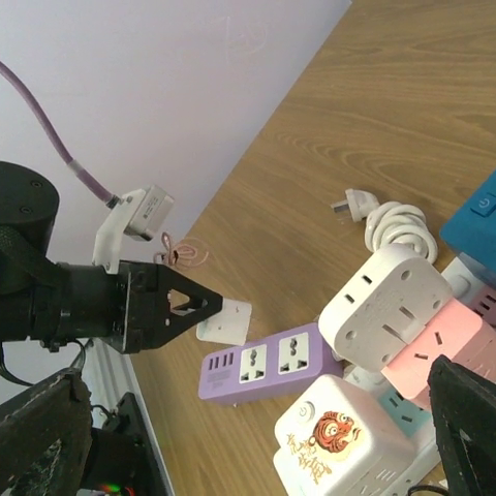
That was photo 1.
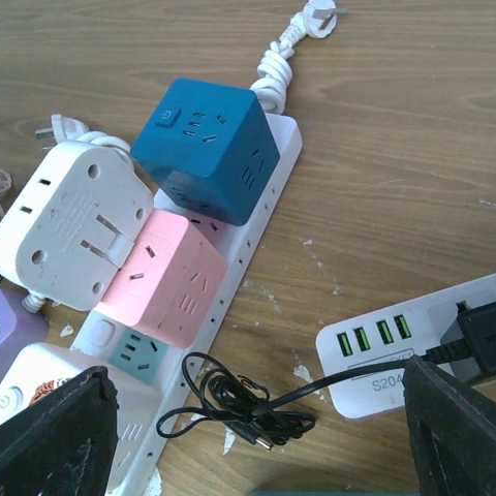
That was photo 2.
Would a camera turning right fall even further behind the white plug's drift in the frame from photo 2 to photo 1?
no
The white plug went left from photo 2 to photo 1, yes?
no
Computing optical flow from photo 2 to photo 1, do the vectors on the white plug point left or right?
right
